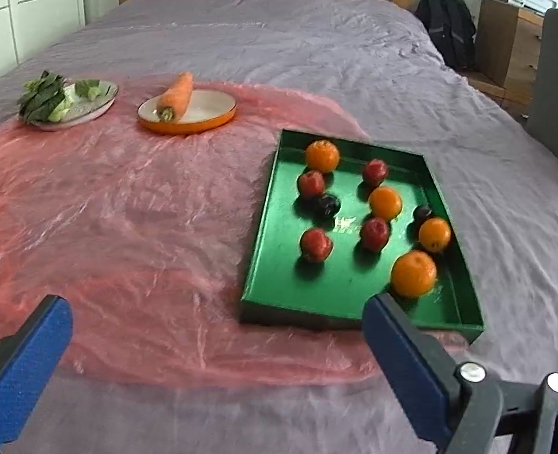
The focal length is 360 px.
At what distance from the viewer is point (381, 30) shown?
1.23m

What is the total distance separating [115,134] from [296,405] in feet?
1.58

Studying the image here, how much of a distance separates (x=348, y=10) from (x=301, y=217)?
1.26 meters

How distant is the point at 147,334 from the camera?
260 millimetres

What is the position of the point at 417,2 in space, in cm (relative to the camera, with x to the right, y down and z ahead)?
(78.7, -113.8, 150.2)

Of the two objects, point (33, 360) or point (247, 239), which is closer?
point (33, 360)

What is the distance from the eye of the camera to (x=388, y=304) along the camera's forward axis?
0.11 meters

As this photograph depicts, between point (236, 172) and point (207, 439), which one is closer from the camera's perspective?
point (207, 439)

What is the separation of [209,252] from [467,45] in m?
1.78

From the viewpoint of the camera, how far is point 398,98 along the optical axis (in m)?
0.74

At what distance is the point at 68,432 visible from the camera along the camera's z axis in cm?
19.1

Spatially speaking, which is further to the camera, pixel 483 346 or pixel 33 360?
pixel 483 346

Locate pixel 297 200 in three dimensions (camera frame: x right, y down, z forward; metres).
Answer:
(0.022, -0.031, 0.421)

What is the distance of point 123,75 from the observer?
2.246ft

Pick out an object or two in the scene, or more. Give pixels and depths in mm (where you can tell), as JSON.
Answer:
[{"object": "carrot", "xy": [177, 93], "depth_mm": 547}, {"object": "pink plastic sheet", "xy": [124, 224], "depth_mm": 354}, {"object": "green tray", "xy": [264, 246]}]

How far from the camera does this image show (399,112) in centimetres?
68.0

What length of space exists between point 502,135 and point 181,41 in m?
0.93

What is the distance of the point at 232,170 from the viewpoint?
44.2 centimetres
